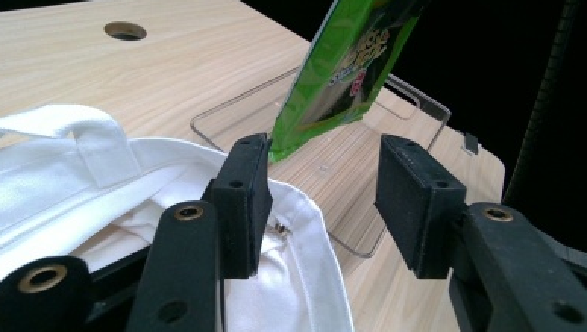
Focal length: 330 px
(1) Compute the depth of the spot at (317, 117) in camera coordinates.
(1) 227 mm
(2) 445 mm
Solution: (1)
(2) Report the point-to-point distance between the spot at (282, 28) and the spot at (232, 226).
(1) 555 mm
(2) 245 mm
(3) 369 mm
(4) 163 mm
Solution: (1)
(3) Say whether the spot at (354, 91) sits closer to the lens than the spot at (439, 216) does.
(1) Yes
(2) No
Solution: (2)
